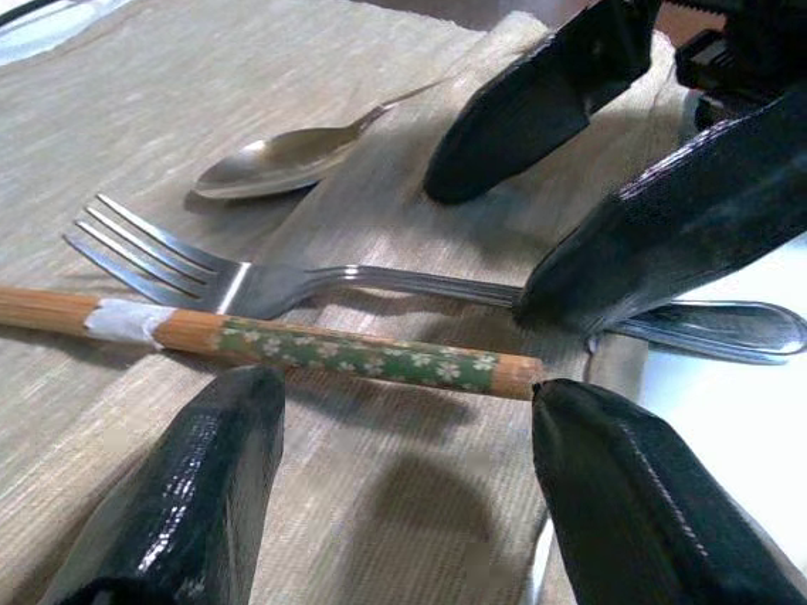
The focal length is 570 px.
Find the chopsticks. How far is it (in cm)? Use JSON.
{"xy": [325, 346], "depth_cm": 12.5}
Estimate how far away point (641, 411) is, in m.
0.078
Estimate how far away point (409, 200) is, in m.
0.186
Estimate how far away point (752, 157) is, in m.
0.093
